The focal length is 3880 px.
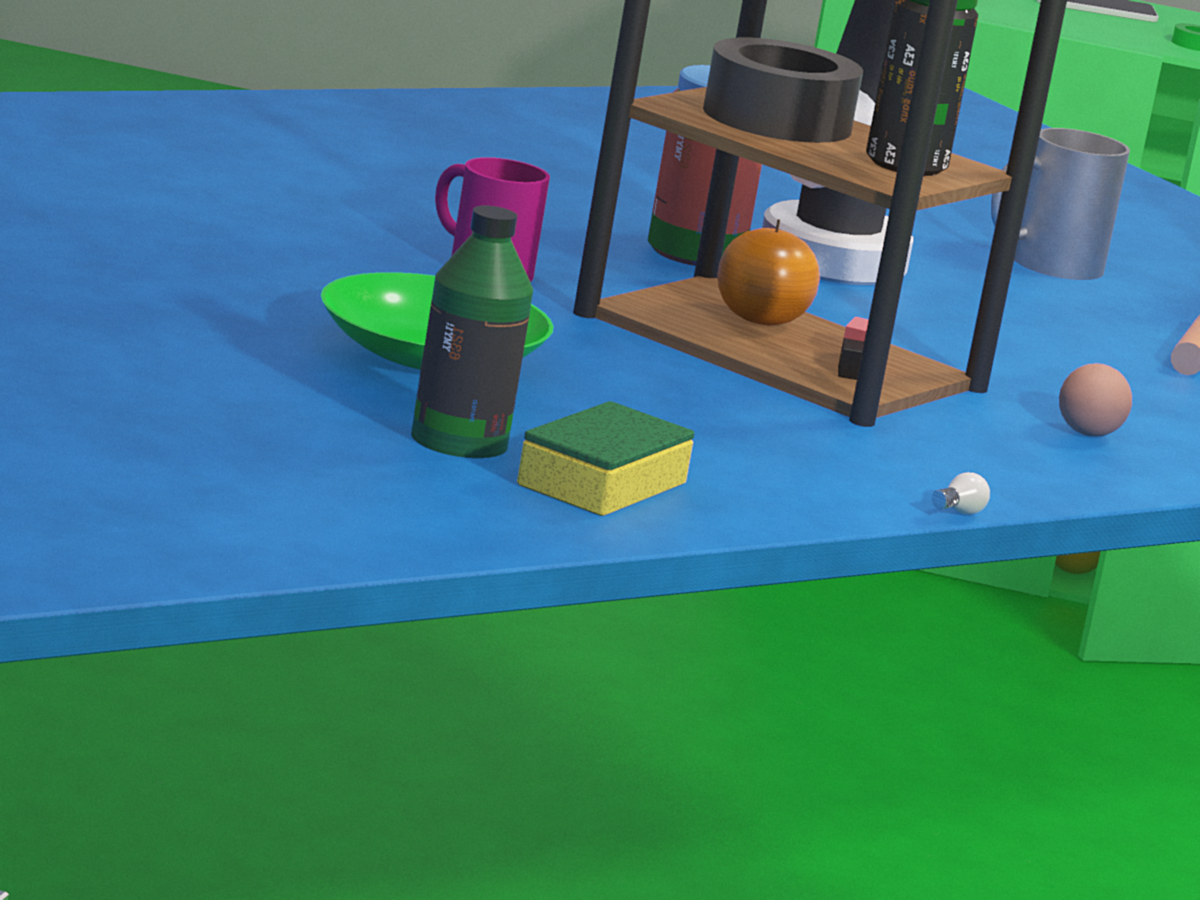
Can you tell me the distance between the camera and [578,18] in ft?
20.223

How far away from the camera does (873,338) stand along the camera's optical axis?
109.70 inches

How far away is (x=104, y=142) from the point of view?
3.188 m

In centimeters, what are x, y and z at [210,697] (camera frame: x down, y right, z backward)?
(25.4, -40.0, -399.1)

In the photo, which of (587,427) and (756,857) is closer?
(587,427)

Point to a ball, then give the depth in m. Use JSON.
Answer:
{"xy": [1095, 400], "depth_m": 2.840}

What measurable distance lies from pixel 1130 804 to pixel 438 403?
1.703 meters

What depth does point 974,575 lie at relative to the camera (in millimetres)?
4665

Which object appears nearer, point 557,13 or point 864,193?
point 864,193

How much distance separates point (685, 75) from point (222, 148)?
40.7 cm

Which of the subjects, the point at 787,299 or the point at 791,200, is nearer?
the point at 787,299

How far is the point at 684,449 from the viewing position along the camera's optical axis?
8.565ft

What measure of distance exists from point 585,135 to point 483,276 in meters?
0.901

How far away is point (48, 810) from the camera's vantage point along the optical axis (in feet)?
12.082

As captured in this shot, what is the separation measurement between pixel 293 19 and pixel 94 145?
122.26 inches

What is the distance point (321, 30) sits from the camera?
624.5 cm

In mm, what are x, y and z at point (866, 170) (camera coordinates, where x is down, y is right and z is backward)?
(-203, 194, -2823)

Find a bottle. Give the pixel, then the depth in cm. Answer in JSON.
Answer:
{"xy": [474, 343], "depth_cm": 258.1}

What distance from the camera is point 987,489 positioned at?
8.706 feet
